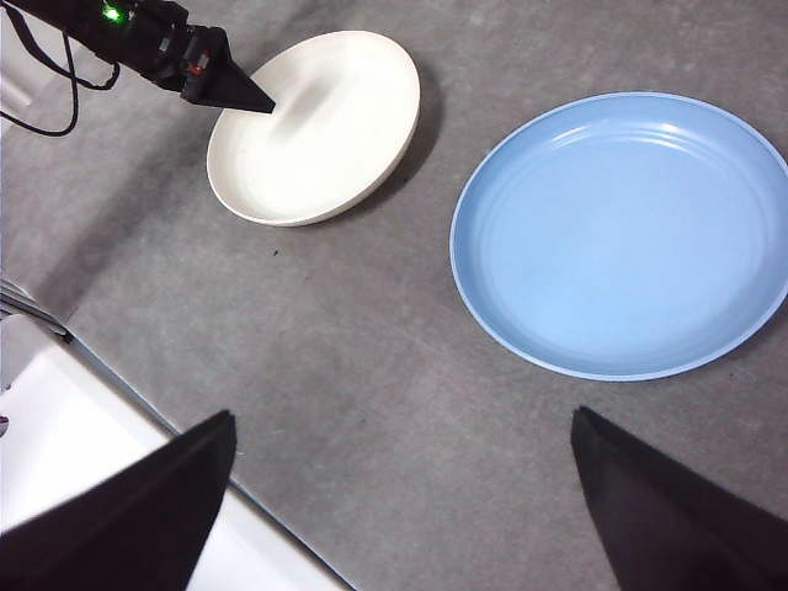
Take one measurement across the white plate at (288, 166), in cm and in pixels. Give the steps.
Real size ≈ 19.7 cm
Edge pixels: (234, 211), (399, 47)
Size in pixels = √((399 - 234)² + (211 - 47)²) = 233 px
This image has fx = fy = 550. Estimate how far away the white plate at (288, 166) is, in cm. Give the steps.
Distance = focal length · real size / size in pixels = 550 · 19.7 / 233 = 46.5 cm
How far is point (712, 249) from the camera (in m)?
0.330
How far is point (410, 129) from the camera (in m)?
0.433
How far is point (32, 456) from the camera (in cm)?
44.8
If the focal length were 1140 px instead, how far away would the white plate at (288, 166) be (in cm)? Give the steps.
Distance = focal length · real size / size in pixels = 1140 · 19.7 / 233 = 96.4 cm
